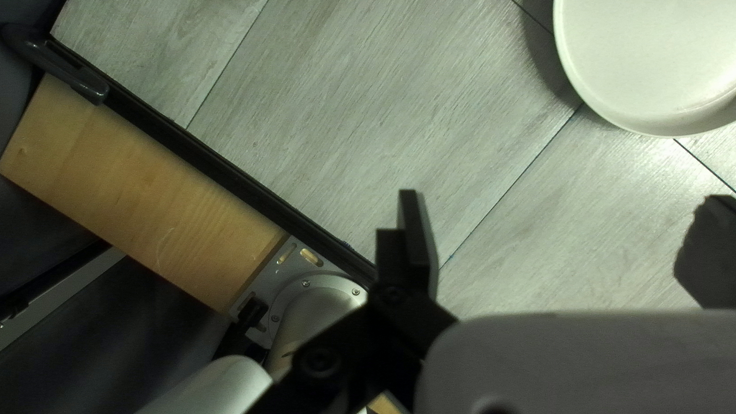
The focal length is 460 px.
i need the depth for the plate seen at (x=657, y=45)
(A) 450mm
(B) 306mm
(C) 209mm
(A)
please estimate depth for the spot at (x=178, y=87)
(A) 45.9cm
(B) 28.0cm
(A)
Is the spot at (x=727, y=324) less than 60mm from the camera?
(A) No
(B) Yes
(A)
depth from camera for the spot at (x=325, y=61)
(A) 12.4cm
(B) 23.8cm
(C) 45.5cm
(C)
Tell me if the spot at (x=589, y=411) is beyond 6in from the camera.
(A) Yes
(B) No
(B)
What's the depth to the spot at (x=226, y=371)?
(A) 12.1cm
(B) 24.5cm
(B)
